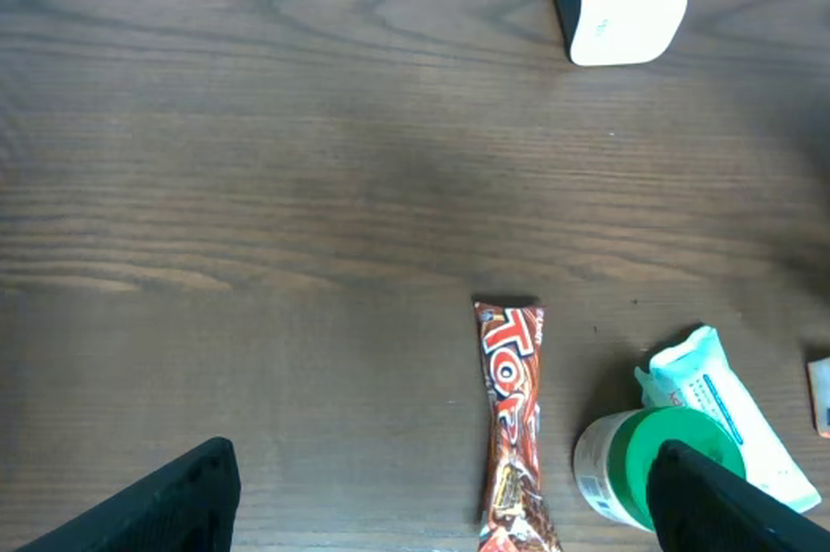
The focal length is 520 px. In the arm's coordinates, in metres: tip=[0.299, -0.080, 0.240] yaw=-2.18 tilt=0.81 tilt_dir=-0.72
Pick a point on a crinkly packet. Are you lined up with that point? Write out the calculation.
Crinkly packet: at (519, 544)
Spot straight below the gripper: (394, 469)
Error right in the image ≈ 0.071 m
Error up in the image ≈ -0.039 m
Image right, in the arm's axes = (cos(yaw), sin(yaw)) = (cos(-2.18), sin(-2.18)) = (-0.572, -0.820)
Image up, in the arm's axes = (-sin(yaw), cos(yaw)) = (0.820, -0.572)
Move = error right × image right + error up × image up = 0.071 × (-0.572, -0.820) + (-0.039) × (0.820, -0.572) = (-0.073, -0.036) m
New position = tip + move = (0.299, -0.080) + (-0.073, -0.036) = (0.226, -0.116) m
Distance to move = √((-0.073)² + (-0.036)²) = 0.081 m
Lined up (within 0.02 m)? 0.081 ≥ 0.02, so no
